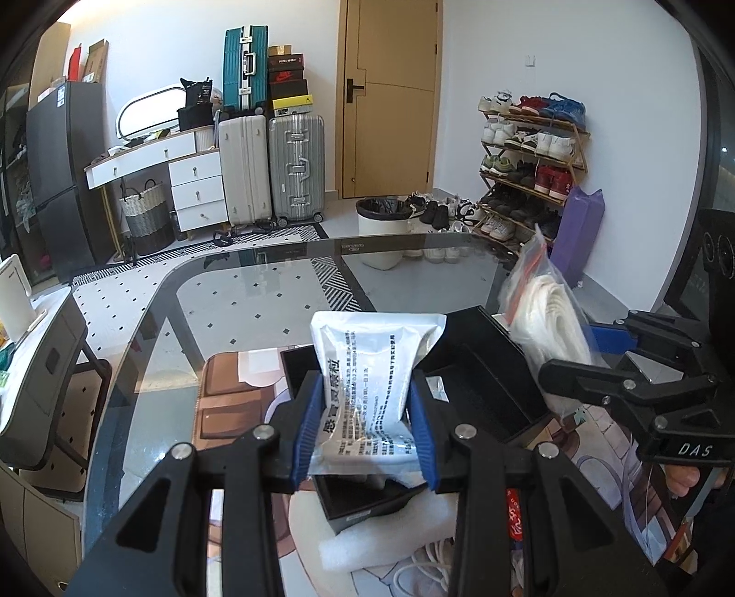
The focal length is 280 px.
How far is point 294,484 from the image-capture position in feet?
0.211

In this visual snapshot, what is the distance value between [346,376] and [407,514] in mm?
86

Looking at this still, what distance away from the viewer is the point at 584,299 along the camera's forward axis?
1.223 m

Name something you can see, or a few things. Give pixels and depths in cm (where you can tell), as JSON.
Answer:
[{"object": "black rectangular box", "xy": [478, 363], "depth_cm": 24.4}, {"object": "crinkled white foil pouch", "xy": [370, 372], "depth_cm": 11.9}, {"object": "glass counter", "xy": [257, 294]}]

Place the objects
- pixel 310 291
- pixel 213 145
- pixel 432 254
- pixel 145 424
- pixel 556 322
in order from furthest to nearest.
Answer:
pixel 213 145 > pixel 432 254 > pixel 310 291 > pixel 145 424 > pixel 556 322

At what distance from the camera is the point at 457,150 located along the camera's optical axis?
2.063 meters

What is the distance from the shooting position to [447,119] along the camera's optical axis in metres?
2.041

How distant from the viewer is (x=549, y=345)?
11.9 centimetres

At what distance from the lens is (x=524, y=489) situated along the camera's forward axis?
0.062 meters

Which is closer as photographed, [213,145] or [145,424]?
[145,424]

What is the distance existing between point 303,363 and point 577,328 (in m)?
0.182

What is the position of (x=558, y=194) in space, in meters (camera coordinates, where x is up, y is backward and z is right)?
(0.569, -1.125, 0.989)

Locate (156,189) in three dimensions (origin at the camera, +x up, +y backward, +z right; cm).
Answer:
(76.4, -136.2, -137.7)

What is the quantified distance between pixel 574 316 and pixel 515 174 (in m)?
1.650

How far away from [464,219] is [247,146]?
1538mm

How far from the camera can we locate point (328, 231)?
5.624 feet

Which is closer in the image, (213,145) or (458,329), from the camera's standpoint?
(458,329)

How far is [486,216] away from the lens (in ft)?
5.939
